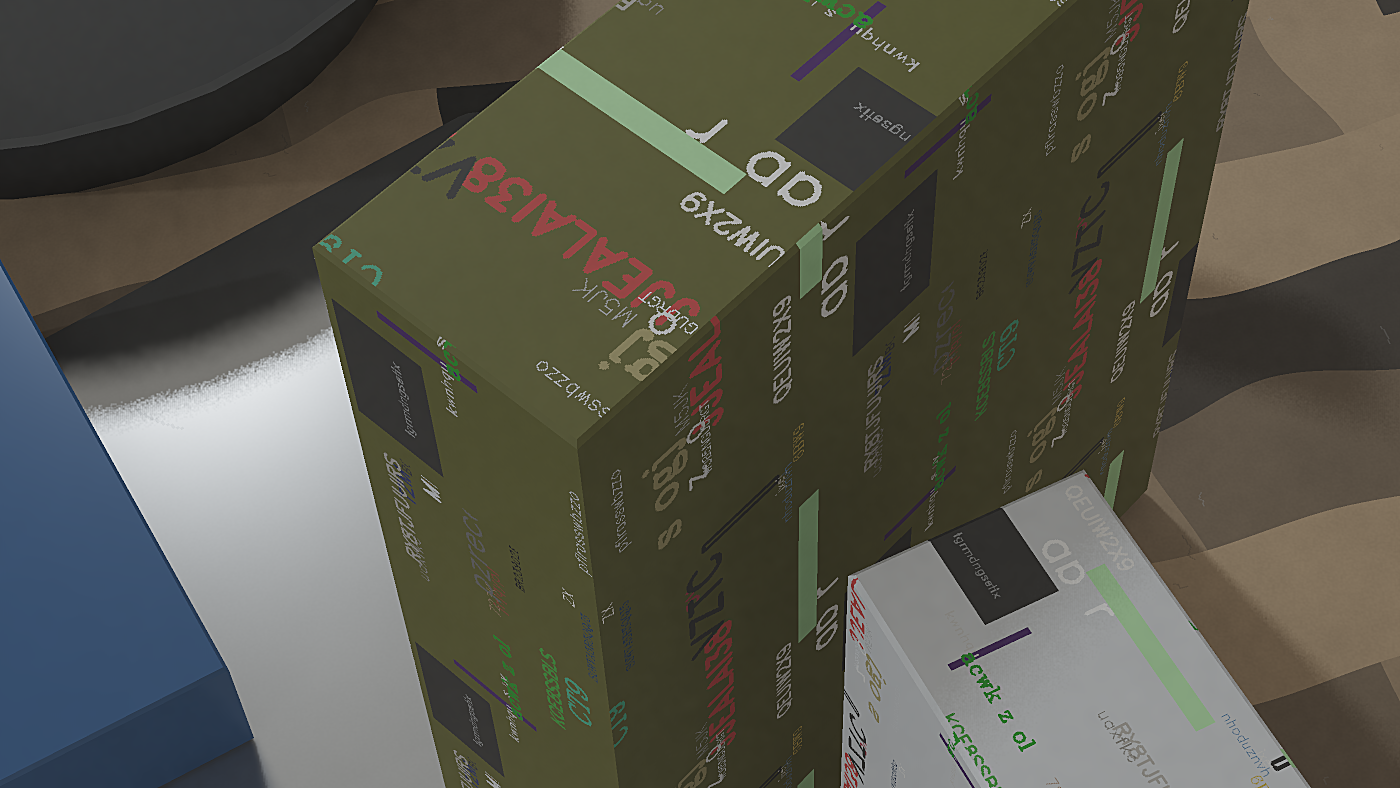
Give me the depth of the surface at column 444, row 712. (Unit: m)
0.472
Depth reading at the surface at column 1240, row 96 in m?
0.646
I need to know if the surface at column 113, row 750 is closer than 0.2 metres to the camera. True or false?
False.
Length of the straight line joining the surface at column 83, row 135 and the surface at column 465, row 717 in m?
0.201
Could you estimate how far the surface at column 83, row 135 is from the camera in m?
0.591
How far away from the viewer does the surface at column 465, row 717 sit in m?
0.465
